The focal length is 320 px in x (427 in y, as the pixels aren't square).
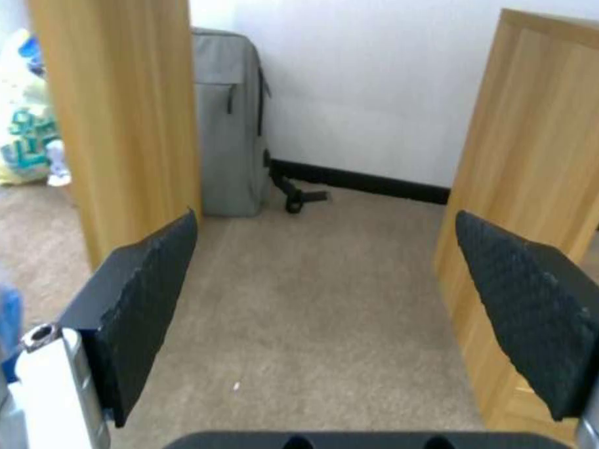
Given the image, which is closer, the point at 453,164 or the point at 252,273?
the point at 252,273

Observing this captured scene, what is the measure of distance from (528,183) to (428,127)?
529 mm

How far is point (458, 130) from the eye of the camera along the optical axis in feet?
3.261

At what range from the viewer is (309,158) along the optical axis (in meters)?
1.084

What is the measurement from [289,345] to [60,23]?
1.719ft

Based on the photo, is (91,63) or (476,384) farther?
(476,384)

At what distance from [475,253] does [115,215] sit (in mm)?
543

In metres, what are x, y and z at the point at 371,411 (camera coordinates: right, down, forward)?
(0.128, 0.251, 0.567)

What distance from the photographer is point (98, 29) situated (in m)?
0.436

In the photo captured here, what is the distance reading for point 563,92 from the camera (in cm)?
44.9

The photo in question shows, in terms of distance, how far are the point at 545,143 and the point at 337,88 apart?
2.019 feet

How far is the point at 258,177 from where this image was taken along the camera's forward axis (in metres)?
0.918

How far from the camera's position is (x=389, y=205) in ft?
3.461

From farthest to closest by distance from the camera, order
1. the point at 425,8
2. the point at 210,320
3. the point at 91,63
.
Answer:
the point at 425,8
the point at 210,320
the point at 91,63

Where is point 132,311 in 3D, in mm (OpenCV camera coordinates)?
(-39, 15, 75)

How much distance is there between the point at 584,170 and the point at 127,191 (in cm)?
67.4

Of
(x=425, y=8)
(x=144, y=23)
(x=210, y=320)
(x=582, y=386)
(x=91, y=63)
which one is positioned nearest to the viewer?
(x=582, y=386)

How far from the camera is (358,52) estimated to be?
94.4 centimetres

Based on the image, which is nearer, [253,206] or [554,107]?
[554,107]

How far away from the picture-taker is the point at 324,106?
1.014 meters

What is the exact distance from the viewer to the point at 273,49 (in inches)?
38.04

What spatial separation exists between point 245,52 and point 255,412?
2.264 feet

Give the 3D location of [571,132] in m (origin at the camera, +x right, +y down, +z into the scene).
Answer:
(0.371, -0.094, 0.429)
